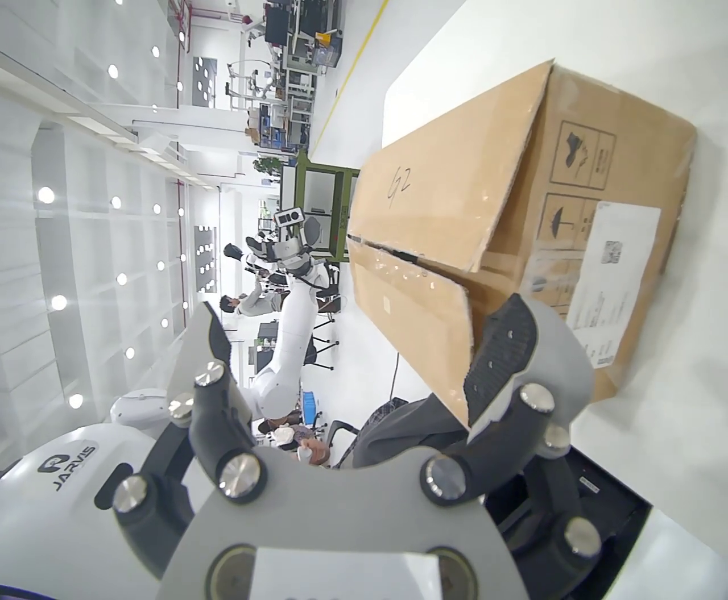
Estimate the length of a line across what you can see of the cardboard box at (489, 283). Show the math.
Actual span ≈ 23.4 cm
Opposite edges: (447, 405), (564, 69)
Apparent span = sqrt((564 - 447)^2 + (405 - 69)^2) = 356 px
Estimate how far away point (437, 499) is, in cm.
5.2
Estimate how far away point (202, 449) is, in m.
0.067
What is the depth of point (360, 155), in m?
2.963
